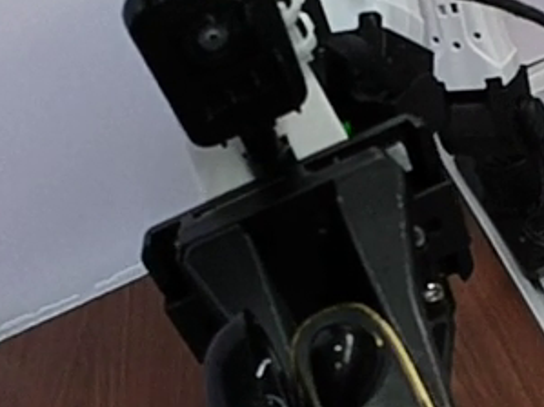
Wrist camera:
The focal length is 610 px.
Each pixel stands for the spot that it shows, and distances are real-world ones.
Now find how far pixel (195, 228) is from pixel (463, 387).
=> 32.9 centimeters.
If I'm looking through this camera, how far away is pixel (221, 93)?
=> 15.4 centimeters.
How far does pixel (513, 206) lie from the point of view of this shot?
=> 51.3 centimeters.
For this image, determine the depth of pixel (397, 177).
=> 16.5 centimeters.
